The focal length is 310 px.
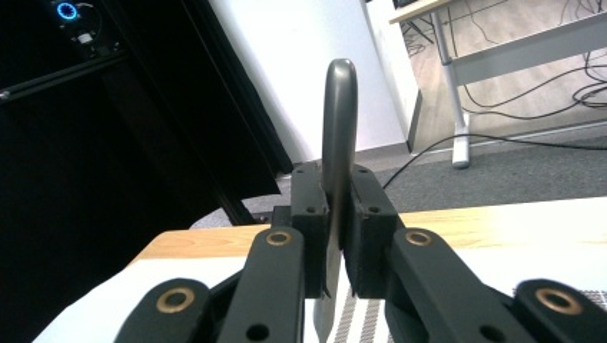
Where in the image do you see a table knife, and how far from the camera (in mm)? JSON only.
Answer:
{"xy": [337, 135], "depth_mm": 84}

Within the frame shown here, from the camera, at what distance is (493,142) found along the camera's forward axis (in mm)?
1476

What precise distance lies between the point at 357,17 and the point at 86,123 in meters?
1.267

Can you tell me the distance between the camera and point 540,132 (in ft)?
4.516

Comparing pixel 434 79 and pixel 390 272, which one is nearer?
pixel 390 272

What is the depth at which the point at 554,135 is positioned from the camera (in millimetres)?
1326

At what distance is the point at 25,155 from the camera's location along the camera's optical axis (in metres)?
1.070

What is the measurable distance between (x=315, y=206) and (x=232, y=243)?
0.457 m

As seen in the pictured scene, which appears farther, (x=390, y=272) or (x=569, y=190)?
(x=569, y=190)

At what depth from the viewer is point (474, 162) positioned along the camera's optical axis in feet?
4.635

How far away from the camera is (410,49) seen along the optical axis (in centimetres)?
346.8

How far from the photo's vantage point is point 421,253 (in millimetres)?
66

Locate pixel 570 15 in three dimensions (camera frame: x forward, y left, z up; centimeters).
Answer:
(211.3, -182.4, 106.7)

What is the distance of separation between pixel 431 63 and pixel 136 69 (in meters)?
2.508

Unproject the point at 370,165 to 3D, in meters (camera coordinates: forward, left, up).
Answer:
(1.794, -0.386, 0.034)

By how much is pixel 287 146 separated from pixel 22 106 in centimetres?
131.9

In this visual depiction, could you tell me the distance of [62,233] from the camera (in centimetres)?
113.7

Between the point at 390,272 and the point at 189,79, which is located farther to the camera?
the point at 189,79
